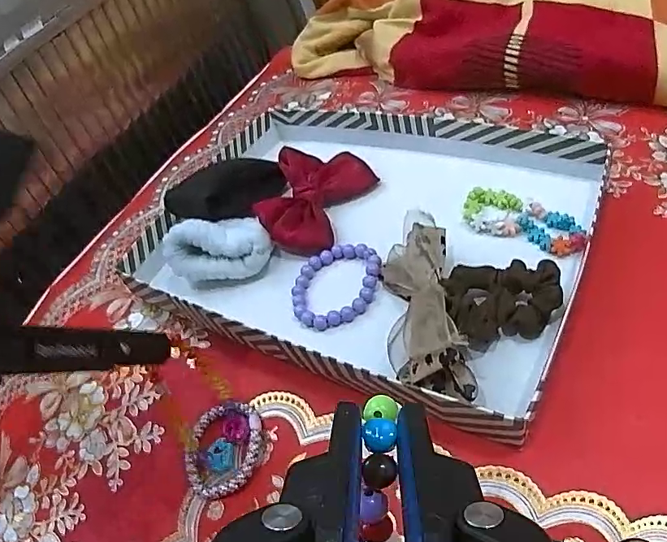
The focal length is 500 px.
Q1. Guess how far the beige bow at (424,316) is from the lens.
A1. 0.260 meters

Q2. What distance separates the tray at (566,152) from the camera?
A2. 0.342 meters

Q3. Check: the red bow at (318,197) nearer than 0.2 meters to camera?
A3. no

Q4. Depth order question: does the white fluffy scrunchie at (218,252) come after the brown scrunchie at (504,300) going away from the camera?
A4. yes

